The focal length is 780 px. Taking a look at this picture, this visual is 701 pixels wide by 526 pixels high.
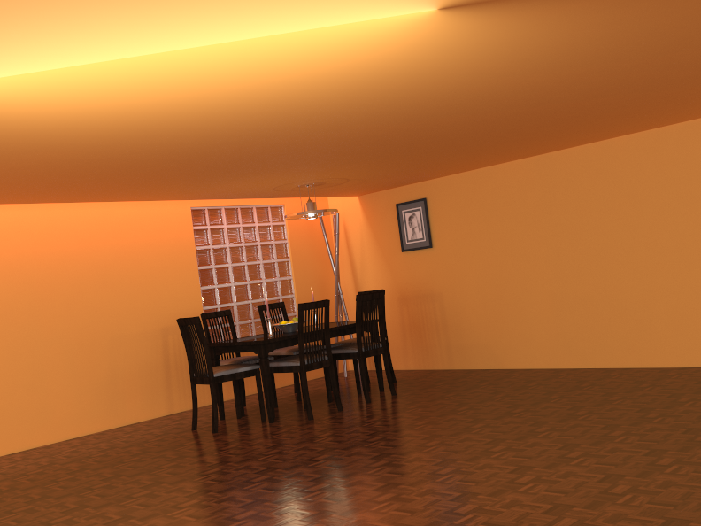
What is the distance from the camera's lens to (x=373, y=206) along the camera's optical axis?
7.58 metres

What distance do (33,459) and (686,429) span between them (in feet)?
13.2

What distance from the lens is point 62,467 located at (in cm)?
478

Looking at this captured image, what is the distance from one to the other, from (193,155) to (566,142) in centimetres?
283

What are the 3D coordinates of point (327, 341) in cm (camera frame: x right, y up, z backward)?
(-16, -56, -558)

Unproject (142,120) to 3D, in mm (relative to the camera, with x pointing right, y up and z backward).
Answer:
(-897, 611, -3370)

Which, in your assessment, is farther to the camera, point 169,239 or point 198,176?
point 169,239

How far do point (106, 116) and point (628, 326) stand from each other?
4202mm

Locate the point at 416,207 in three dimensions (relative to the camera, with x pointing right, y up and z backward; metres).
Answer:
(0.60, 0.51, -7.18)

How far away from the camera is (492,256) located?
21.9ft

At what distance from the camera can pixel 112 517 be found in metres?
3.51

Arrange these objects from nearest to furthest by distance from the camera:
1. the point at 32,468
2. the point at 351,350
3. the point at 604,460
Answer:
the point at 604,460 → the point at 32,468 → the point at 351,350

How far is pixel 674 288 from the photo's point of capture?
221 inches

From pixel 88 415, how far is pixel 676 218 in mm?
4559

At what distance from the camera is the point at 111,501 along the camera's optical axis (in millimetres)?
3799

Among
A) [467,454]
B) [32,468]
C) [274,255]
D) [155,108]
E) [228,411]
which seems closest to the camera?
[155,108]

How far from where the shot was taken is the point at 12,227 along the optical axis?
570 centimetres

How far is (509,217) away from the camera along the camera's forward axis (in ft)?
21.4

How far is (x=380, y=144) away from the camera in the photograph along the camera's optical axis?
4795 millimetres

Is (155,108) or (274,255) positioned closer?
(155,108)

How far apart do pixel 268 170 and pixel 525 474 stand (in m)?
2.75

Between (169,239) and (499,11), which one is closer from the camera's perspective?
(499,11)

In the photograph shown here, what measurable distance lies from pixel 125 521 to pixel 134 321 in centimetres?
306
